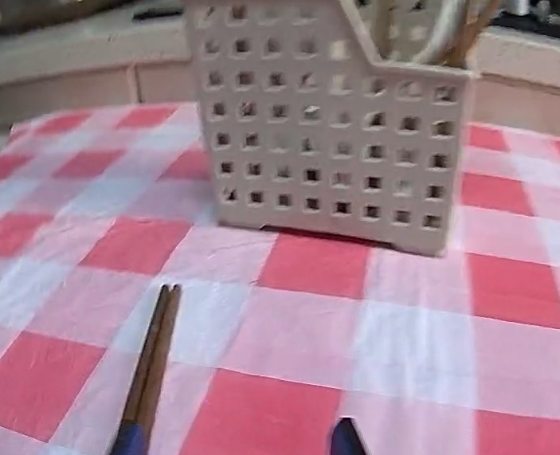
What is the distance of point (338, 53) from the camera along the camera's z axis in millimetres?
229

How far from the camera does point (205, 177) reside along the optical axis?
373 mm

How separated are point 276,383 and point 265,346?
23mm

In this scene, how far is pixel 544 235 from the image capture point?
293mm

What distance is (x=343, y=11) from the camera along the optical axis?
0.704ft

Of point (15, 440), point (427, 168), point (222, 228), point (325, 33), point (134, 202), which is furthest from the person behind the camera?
point (134, 202)

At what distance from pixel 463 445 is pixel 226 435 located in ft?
0.308

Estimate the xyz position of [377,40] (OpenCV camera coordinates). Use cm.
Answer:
(6.2, -11.8, 28.9)

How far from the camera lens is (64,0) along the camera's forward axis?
28.28 inches

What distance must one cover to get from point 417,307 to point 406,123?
0.092 m

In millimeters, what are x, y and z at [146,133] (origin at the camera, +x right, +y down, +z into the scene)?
(-130, -97, 474)

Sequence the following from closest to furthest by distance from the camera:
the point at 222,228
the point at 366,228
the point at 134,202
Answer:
the point at 366,228 → the point at 222,228 → the point at 134,202

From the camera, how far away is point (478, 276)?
25.8 centimetres

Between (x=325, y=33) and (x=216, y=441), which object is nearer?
(x=216, y=441)

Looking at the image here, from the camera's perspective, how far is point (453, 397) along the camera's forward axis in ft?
0.620

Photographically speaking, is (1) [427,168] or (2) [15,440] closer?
(2) [15,440]

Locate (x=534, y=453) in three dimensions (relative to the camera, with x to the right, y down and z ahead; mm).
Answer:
(104, 84, 162)

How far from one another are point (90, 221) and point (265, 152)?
0.460ft

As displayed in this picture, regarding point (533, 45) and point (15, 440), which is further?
point (533, 45)

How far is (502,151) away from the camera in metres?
0.408

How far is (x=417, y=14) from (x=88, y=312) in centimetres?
25.6

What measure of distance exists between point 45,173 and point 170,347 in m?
0.275

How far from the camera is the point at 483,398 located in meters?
0.188
